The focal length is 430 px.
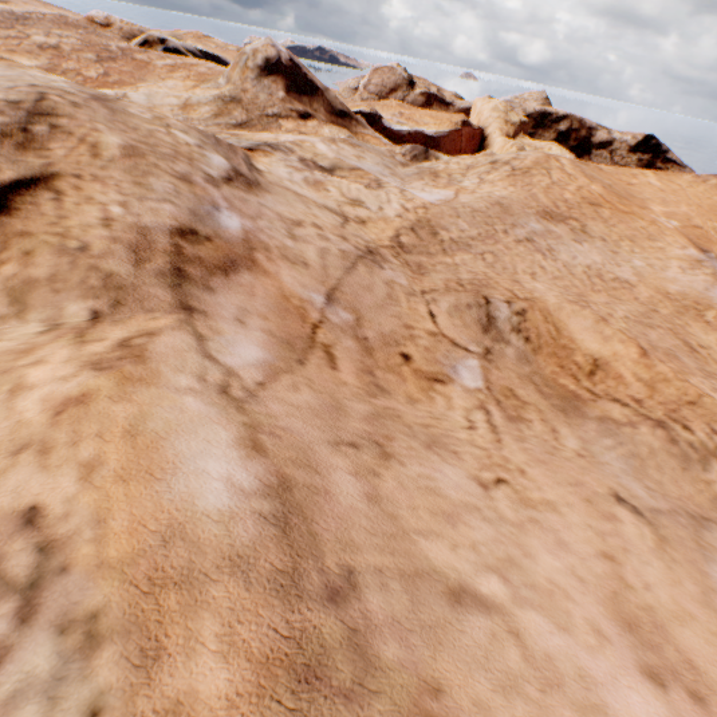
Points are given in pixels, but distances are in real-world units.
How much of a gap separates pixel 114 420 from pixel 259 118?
18.9 meters

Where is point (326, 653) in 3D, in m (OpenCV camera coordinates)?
(-0.12, 1.09, 1.53)

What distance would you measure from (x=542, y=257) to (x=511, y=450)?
551cm

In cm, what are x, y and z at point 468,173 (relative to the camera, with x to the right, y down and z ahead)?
(305, -505, 1200)

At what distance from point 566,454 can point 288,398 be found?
10.0 ft

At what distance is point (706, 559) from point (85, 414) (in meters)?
4.58

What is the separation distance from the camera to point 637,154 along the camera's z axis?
161 ft

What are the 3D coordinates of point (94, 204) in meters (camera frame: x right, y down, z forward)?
(-2.57, -1.49, 4.41)

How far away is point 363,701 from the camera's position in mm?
1383

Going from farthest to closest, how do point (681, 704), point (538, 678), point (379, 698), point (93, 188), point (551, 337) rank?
1. point (551, 337)
2. point (93, 188)
3. point (681, 704)
4. point (538, 678)
5. point (379, 698)

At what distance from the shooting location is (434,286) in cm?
688

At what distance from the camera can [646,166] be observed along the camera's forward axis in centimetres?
4905

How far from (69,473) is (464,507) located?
2249 mm

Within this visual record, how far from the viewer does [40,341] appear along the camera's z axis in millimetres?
3176

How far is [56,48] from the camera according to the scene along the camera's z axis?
1944cm

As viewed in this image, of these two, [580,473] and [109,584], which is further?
[580,473]

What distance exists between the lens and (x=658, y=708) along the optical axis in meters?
1.75

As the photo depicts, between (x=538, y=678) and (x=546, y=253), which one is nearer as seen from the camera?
(x=538, y=678)

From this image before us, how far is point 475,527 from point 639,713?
3.65 ft

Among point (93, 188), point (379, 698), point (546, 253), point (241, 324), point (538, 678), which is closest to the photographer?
point (379, 698)

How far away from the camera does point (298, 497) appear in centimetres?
216

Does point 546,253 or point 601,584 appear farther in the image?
point 546,253

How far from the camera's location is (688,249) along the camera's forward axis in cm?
882
